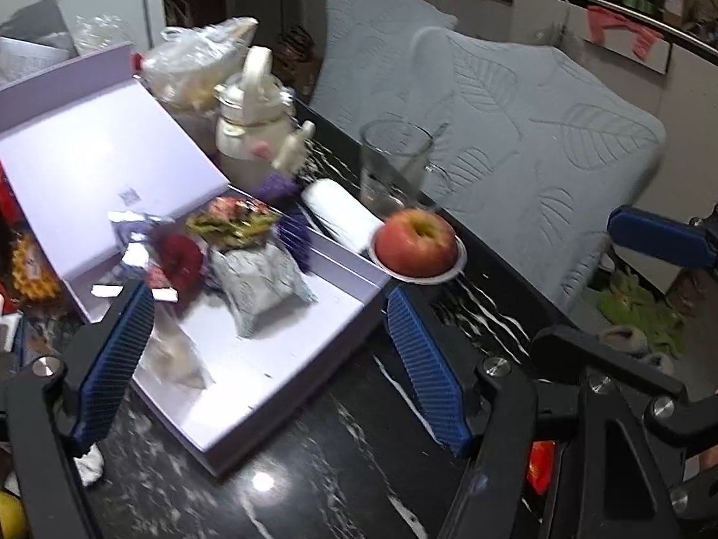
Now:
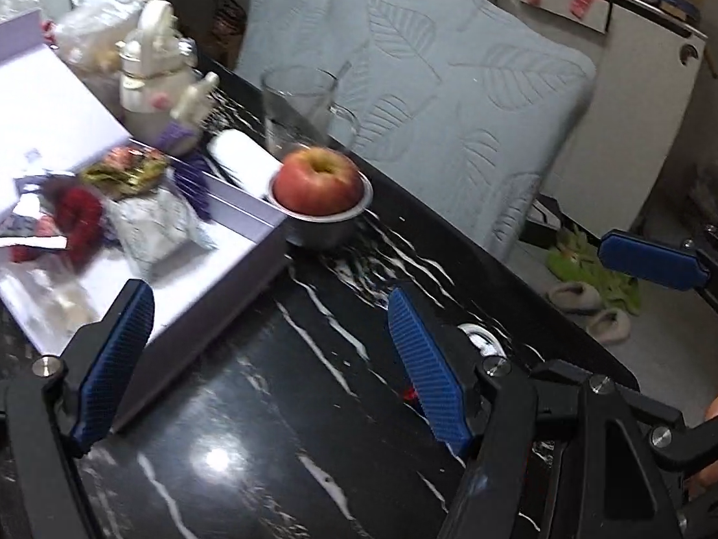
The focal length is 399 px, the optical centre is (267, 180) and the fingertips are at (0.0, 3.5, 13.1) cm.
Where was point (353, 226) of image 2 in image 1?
[444, 284]
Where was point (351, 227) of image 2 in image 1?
[442, 285]
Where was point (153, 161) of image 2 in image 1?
[261, 216]
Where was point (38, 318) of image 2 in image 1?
[147, 368]
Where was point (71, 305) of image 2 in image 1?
[179, 355]
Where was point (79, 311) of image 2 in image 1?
[185, 360]
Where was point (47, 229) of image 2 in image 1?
[157, 281]
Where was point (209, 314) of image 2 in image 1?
[313, 368]
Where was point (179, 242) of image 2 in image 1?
[284, 295]
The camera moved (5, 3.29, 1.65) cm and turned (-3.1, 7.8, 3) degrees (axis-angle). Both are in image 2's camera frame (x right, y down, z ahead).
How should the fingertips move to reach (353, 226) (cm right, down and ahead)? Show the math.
Match in image 1: (444, 284)
Lens distortion: too large to triangulate
Depth ≈ 36.9 cm
Right of the camera ≈ 8.2 cm
Down from the camera ≈ 4.3 cm
From the fingertips = (right, down, depth) − fingertips = (8.2, 4.3, 36.9) − (0.0, 3.5, 13.1) = (8.2, 0.8, 23.8) cm
Between the fingers? no
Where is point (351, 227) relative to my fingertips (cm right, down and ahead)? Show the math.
Match in image 1: (442, 285)
Lens distortion: too large to triangulate
Depth ≈ 36.3 cm
Right of the camera ≈ 7.9 cm
Down from the camera ≈ 4.4 cm
From the fingertips = (right, down, depth) − fingertips = (7.9, 4.4, 36.3) − (0.0, 3.5, 13.1) = (7.9, 0.9, 23.2) cm
Between the fingers? no
